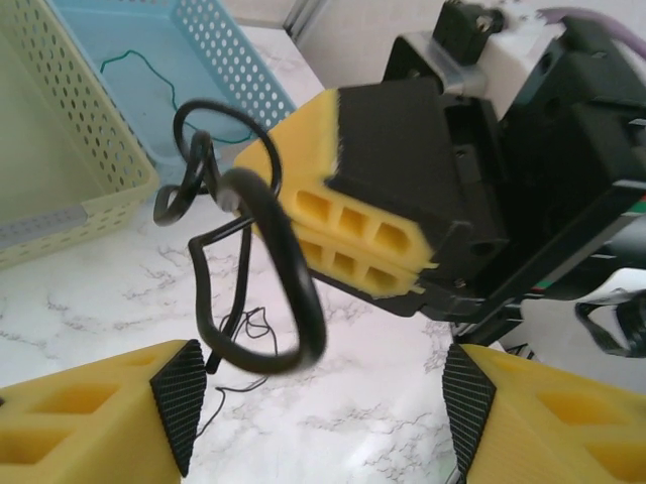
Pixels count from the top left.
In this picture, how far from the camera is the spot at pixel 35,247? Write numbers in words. Twelve inches
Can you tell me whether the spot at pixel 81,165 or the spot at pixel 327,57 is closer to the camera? The spot at pixel 81,165
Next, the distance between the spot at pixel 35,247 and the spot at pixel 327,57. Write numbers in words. Twenty-five inches
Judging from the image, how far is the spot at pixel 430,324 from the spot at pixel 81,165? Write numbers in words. Eighteen inches
